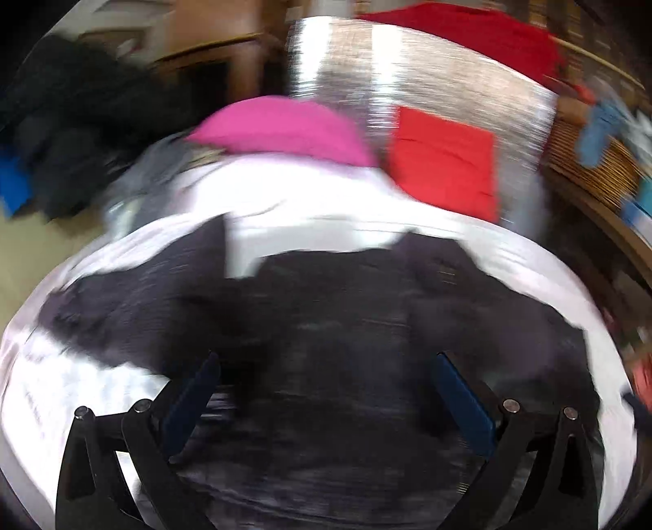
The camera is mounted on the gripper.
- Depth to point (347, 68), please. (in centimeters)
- 64 centimeters
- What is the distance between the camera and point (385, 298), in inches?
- 11 inches
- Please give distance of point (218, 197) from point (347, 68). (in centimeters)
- 66 centimeters
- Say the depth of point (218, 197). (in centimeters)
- 48 centimeters
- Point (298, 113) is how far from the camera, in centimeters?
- 45 centimeters
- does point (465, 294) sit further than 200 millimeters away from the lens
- Yes
